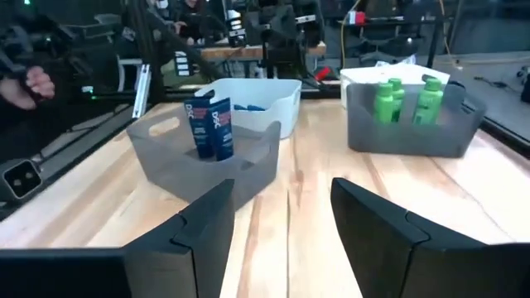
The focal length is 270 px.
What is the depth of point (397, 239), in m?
0.07
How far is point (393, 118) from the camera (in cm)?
48.3
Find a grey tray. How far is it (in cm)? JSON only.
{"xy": [186, 175], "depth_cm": 31.5}
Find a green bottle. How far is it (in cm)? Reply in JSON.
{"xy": [398, 92], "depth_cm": 46.1}
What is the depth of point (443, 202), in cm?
32.8
